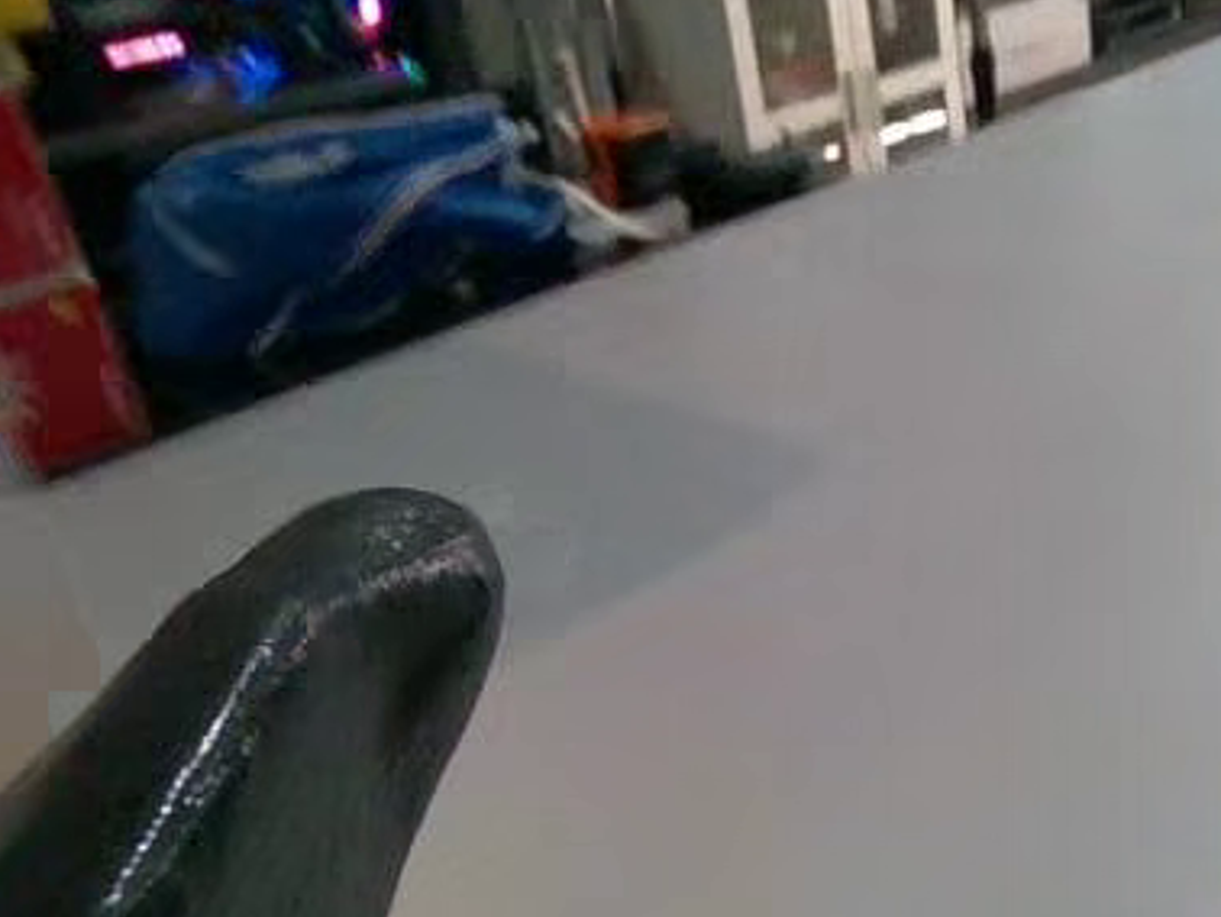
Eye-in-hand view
1. Before the grasp: does the blue bag seen at column 302, row 230 fit within a 0.26 m grip aperture? (Y/N)
Y
2. Tell me the actual length of the blue bag seen at column 302, row 230. Use m.
0.276
